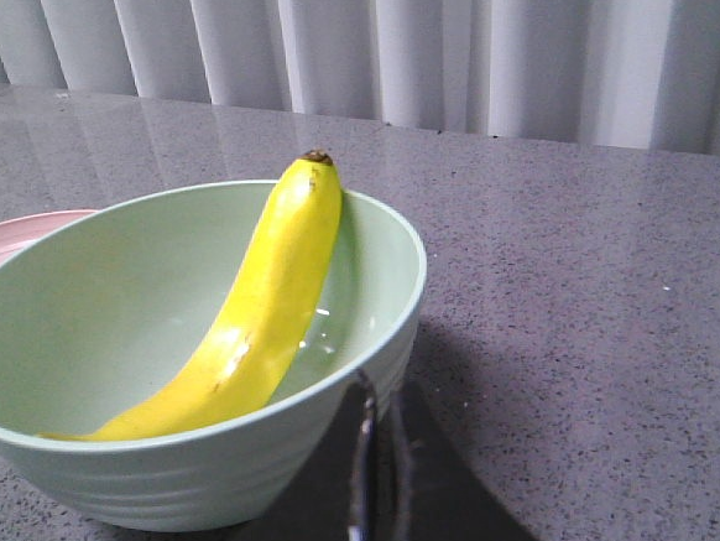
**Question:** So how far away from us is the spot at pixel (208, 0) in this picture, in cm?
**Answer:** 74.5 cm.

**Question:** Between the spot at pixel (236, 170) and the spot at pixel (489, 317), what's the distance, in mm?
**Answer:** Approximately 350 mm.

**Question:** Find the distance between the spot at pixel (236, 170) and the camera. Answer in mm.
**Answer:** I'd estimate 625 mm.

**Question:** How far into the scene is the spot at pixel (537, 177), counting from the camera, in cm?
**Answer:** That's 54.7 cm.

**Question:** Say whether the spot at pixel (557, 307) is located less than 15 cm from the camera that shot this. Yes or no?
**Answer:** No.

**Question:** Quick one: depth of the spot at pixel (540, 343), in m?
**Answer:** Maybe 0.348 m.

